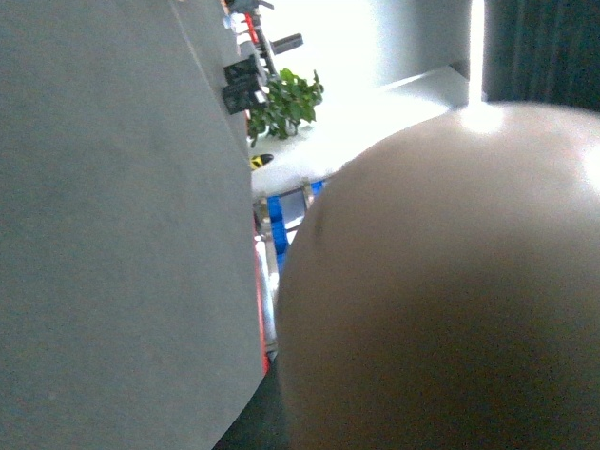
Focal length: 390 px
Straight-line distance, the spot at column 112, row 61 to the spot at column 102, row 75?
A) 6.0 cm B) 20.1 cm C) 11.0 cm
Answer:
A
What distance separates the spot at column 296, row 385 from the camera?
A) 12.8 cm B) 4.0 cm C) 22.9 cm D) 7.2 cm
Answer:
D
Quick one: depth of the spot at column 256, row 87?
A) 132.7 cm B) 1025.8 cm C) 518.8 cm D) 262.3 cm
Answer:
A
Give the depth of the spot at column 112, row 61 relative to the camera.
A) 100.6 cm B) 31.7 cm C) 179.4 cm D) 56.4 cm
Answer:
D
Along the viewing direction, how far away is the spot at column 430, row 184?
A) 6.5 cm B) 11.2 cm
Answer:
A
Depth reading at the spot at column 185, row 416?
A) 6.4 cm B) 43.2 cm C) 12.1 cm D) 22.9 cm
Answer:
B
